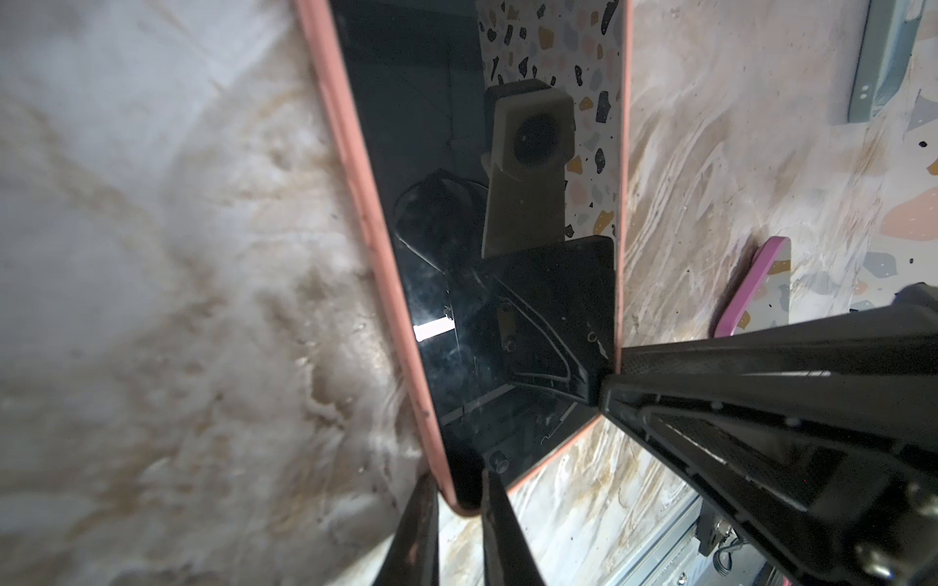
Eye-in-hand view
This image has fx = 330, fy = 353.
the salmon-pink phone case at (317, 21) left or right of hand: Left
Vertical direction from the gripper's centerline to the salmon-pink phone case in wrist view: Up
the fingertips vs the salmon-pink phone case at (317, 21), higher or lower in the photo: Lower
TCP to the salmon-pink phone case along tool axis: 0.6 cm
